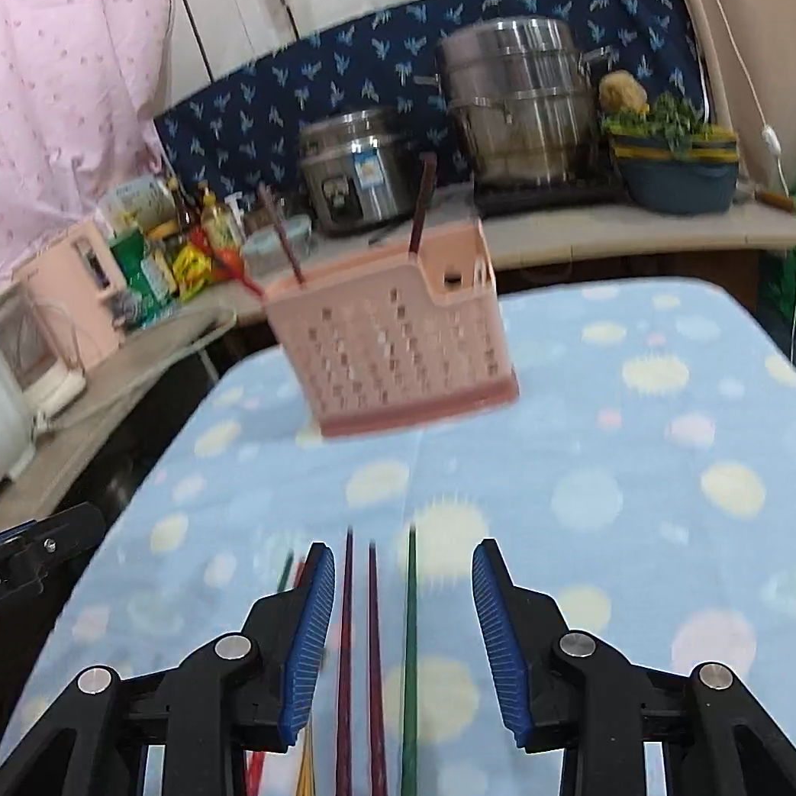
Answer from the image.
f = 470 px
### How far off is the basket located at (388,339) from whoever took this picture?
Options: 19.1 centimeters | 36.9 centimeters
36.9 centimeters

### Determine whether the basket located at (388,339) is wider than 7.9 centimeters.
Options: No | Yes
Yes

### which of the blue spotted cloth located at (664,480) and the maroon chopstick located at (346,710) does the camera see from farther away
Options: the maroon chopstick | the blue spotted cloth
the blue spotted cloth

